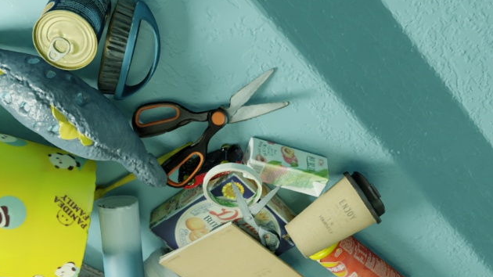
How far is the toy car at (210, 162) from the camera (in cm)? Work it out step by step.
Opposite edges: (180, 175), (239, 144)
True size across the view ≈ 9.8 cm
Size in the image = √((239 − 180)² + (175 − 144)²) = 67 px
Focal length ≈ 720 px
Distance = focal length × true size ÷ size in the image = 720 × 9.8 ÷ 67 = 105.3 cm
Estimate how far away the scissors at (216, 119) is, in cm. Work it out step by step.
Opposite edges: (167, 176), (289, 102)
True size across the view ≈ 20.1 cm
Size in the image = √((289 − 167)² + (176 − 102)²) = 143 px
Distance = focal length × true size ÷ size in the image = 720 × 20.1 ÷ 143 = 101.2 cm
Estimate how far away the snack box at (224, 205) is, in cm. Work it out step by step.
Opposite edges: (151, 211), (293, 218)
True size across the view ≈ 22.7 cm
Size in the image = √((293 − 151)² + (218 − 211)²) = 142 px
Distance = focal length × true size ÷ size in the image = 720 × 22.7 ÷ 142 = 115.1 cm
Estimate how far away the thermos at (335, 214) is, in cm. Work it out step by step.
Opposite edges: (300, 252), (374, 186)
True size across the view ≈ 14.9 cm
Size in the image = √((374 − 300)² + (252 − 186)²) = 99 px
Distance = focal length × true size ÷ size in the image = 720 × 14.9 ÷ 99 = 108.4 cm
